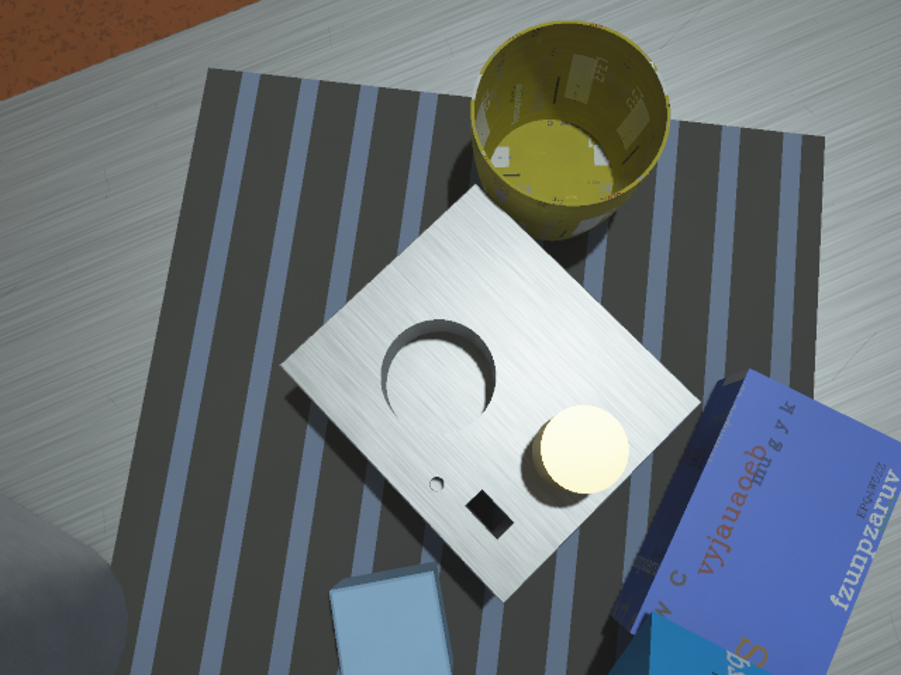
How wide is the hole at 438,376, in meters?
about 0.043 m
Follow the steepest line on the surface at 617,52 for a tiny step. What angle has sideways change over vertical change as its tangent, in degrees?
about 2°
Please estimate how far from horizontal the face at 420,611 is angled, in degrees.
about 0°
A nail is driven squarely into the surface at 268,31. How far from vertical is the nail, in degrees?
about 0°
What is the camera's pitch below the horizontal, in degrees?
about 80°
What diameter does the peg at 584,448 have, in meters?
about 0.028 m
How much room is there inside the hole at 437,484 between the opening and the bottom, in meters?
about 0.008 m
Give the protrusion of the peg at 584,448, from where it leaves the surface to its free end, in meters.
about 0.034 m
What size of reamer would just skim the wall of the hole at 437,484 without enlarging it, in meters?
about 0.005 m
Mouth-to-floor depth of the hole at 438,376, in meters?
about 0.025 m
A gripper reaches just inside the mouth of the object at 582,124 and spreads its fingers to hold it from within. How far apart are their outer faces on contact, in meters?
about 0.071 m
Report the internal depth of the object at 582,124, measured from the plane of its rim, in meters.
about 0.065 m
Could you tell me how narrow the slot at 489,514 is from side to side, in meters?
about 0.009 m
